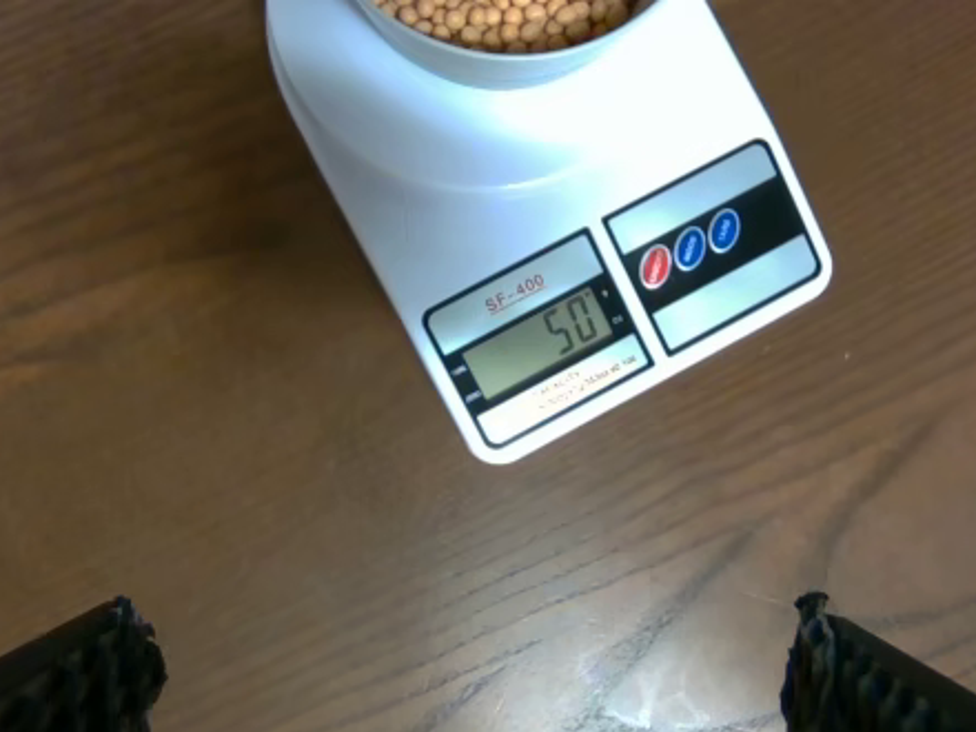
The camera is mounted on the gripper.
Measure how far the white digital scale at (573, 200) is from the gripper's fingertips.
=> 19.3 centimetres
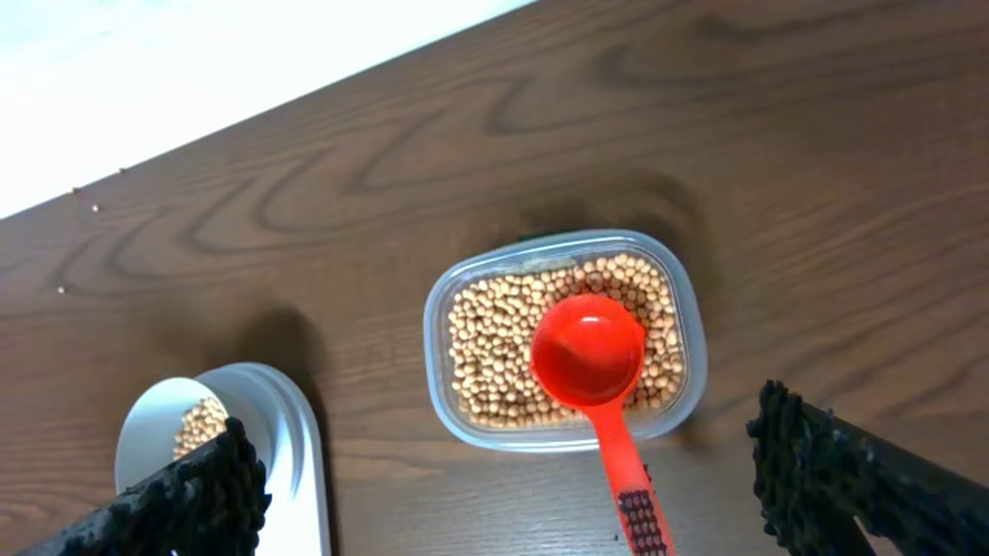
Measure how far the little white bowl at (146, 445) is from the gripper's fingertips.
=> 40.6 centimetres
